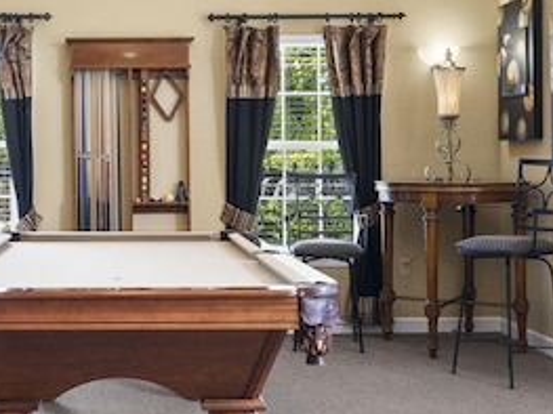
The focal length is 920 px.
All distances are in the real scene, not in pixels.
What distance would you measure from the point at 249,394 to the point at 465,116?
4.16 m

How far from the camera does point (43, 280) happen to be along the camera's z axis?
3018 millimetres

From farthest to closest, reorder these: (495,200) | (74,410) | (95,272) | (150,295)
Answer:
1. (495,200)
2. (74,410)
3. (95,272)
4. (150,295)

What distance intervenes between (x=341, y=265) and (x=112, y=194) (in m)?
1.67

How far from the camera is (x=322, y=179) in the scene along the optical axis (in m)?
6.65

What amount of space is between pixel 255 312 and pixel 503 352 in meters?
3.76

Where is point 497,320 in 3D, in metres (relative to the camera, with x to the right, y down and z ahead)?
(1.50, 0.77, 6.76)

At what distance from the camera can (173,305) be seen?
2.69 metres

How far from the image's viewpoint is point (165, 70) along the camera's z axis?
20.7 ft

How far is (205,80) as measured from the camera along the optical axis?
639 centimetres

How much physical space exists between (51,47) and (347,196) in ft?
7.64

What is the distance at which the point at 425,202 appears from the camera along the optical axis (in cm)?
598

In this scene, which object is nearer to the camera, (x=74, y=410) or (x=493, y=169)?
(x=74, y=410)

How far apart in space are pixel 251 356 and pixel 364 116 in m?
3.77

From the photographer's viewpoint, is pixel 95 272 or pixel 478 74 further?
pixel 478 74

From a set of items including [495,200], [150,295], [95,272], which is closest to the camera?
[150,295]

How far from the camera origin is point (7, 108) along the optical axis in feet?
19.8

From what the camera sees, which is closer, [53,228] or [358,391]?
[358,391]

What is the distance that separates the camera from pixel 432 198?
5.96 m

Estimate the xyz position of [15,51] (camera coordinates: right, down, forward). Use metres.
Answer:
(-1.78, -1.06, 6.04)

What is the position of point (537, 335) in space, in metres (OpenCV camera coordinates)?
(1.63, 0.80, 6.28)

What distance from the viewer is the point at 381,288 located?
21.3ft

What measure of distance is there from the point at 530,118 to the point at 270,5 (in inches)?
73.8
